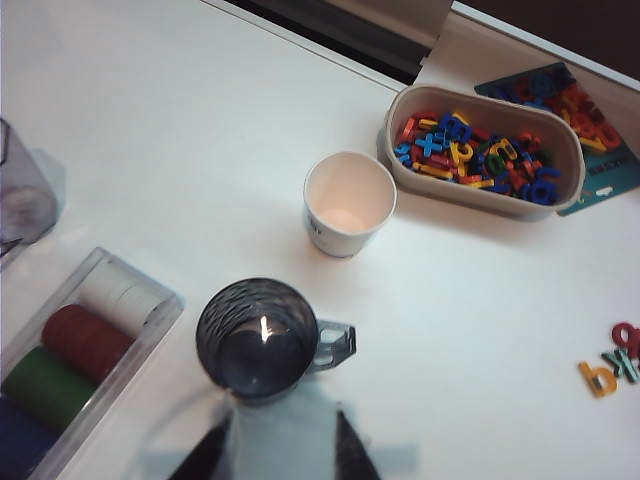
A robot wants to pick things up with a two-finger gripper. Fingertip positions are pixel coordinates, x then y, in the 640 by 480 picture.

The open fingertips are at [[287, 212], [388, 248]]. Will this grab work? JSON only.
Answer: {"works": true}

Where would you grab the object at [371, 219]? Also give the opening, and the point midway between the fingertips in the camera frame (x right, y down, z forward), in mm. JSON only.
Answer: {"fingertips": [[293, 192], [396, 225]], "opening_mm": 90, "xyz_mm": [16, -24, 376]}

